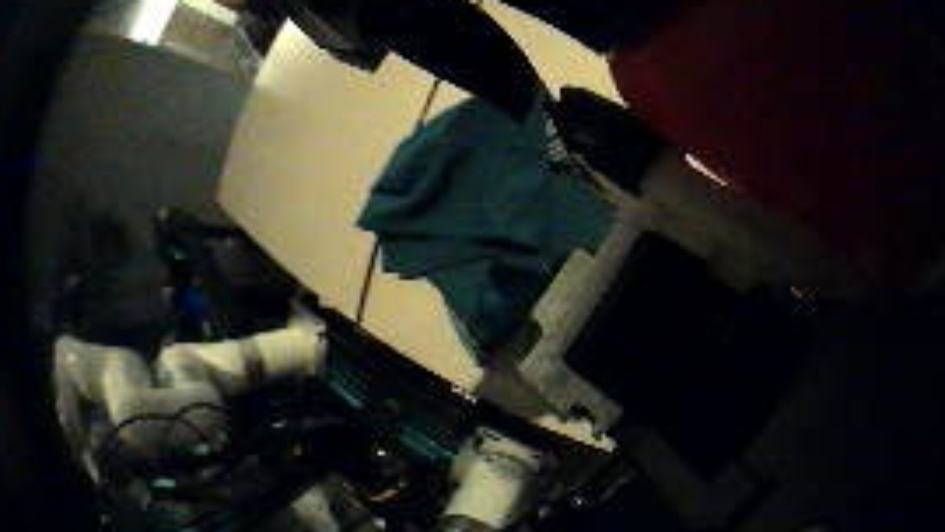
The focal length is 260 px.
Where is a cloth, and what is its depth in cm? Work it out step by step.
Position in the image: (470, 211)
Edges: (423, 274), (544, 147)
Span in pixels = √((544 − 423)² + (274 − 147)²) = 175 px
True span ≈ 19.7 cm
Distance from the camera = focal length × true span ÷ span in pixels = 260 × 19.7 ÷ 175 = 29.3 cm
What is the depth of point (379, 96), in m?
0.389
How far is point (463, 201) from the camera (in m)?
0.283
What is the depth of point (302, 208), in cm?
44.1
